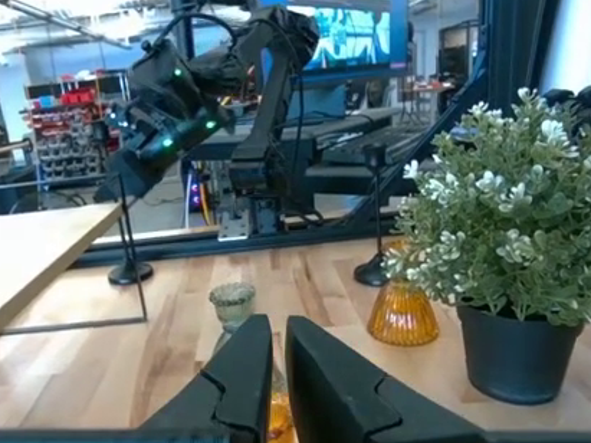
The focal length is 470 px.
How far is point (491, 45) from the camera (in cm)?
67.4
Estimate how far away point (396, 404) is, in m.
0.065
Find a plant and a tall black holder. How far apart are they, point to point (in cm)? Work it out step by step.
Plant: pixel (542, 225), depth ≈ 28.3 cm
Tall black holder: pixel (370, 275), depth ≈ 62.7 cm
Difference in the image plane ≈ 4.8 cm
Depth difference = 62.7 - 28.3 = 34.4 cm
Distance = sqrt(difference in the image plane^2 + depth difference^2) = sqrt(4.8^2 + 34.4^2) = 34.7 cm
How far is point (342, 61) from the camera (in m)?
1.321
